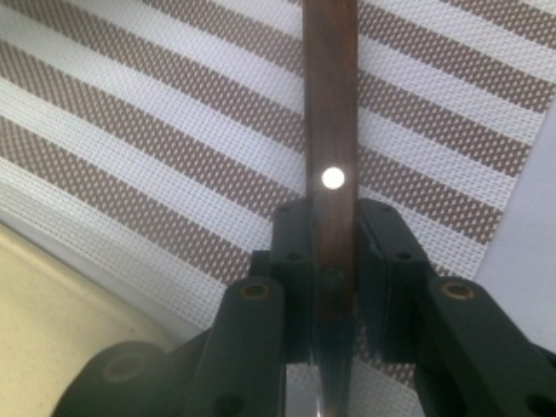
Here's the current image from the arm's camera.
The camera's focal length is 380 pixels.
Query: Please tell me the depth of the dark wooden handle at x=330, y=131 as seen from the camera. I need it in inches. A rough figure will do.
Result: 3
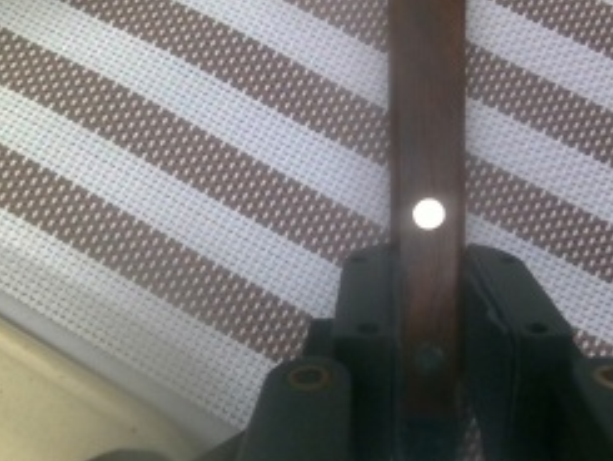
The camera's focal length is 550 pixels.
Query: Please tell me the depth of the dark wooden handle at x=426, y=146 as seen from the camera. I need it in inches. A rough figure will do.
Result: 3
